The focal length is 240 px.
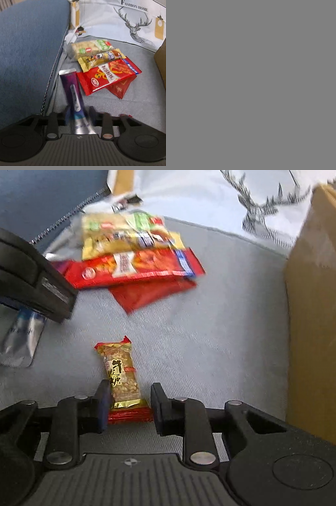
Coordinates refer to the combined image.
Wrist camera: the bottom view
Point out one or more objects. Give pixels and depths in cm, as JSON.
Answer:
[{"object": "peanut candy", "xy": [120, 376], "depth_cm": 14.8}]

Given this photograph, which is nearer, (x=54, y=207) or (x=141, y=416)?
(x=141, y=416)

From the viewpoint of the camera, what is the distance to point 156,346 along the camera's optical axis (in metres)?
0.206

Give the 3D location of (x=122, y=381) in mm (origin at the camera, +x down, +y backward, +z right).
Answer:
(27, -145, -27)

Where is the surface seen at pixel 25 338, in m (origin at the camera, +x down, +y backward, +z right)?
(0.001, -0.184, -0.121)

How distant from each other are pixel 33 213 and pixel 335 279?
0.297 meters

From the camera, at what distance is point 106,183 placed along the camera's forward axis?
343 millimetres

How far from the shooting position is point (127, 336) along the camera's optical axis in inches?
8.16

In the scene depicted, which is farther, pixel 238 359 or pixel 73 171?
pixel 73 171

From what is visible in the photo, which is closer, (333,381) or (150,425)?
(333,381)

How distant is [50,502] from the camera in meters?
0.038

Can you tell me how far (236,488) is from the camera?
47 mm

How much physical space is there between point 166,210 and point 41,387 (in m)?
0.337

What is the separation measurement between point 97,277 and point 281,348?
19.3cm

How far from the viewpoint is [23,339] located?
7.20 inches

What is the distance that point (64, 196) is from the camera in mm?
258

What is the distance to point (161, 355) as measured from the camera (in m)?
0.201

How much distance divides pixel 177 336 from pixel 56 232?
20.9 centimetres
